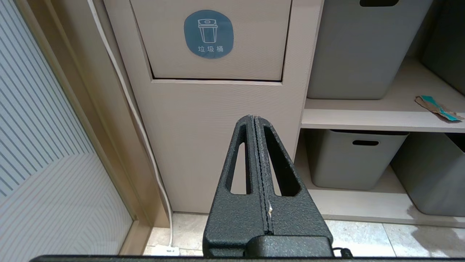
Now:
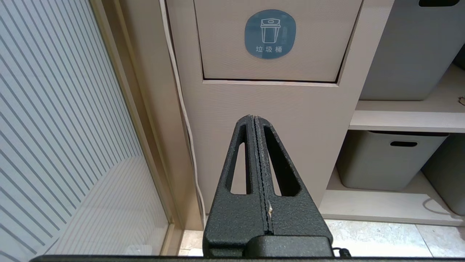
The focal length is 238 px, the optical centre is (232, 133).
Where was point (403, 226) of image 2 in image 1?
[369, 225]
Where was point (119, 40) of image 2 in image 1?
[54, 41]
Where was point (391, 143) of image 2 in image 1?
[353, 142]
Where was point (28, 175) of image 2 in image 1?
out of view
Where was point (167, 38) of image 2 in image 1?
[102, 38]
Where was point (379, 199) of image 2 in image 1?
[347, 198]
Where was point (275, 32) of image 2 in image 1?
[213, 32]
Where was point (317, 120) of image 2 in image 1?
[267, 119]
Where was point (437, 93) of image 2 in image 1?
[396, 92]
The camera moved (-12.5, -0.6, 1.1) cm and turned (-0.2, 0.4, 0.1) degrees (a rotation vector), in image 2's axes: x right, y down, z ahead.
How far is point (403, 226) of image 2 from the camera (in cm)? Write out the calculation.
Match in image 1: (369, 225)
Lens distortion: small
Corrected for the turn = (369, 225) rotated by (0.2, -0.4, -0.1) degrees = (367, 223)
Shift in x = 367 - 403 = -36 px
Pixels from centre = 367 - 232 = 135 px
Depth = (focal length * move right - pixels from centre * move ahead) / shift = (238 * (-12.5) - 135 * 1.1) / (-36) = (-2975 - 148.5) / (-36) = -3123.5 / (-36) = 86.8 cm
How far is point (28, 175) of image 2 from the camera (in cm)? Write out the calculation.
Match in image 1: out of view, so can't triangulate
Depth ~ 26.4 cm
